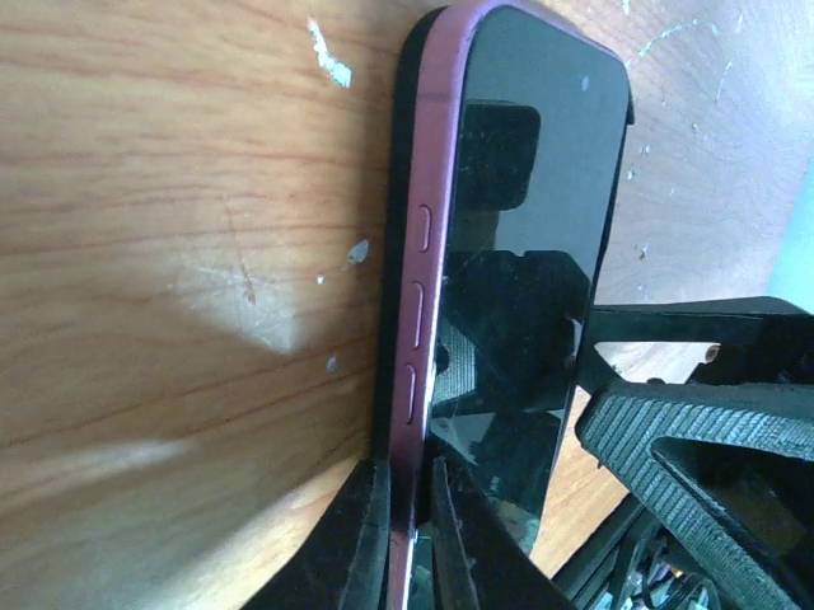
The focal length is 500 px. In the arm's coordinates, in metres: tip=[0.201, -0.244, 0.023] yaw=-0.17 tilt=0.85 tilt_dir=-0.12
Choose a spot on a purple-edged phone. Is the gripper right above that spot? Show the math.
Purple-edged phone: at (513, 113)
Going straight down, the gripper lands at: (409, 488)
Gap right in the picture ≈ 0.026 m
Gap up in the picture ≈ 0.066 m
Picture right, in the arm's axes = (cos(yaw), sin(yaw)) = (cos(-0.17), sin(-0.17)) = (0.986, -0.169)
Picture up, in the arm's axes = (-sin(yaw), cos(yaw)) = (0.169, 0.986)
Move = gap right × picture right + gap up × picture up = 0.026 × (0.986, -0.169) + 0.066 × (0.169, 0.986) = (0.037, 0.061) m
Goal = tip + move = (0.201, -0.244) + (0.037, 0.061) = (0.238, -0.183) m
Distance to move = √(0.037² + 0.061²) = 0.071 m
Lined up (within 0.02 m)? 0.071 ≥ 0.02, so no
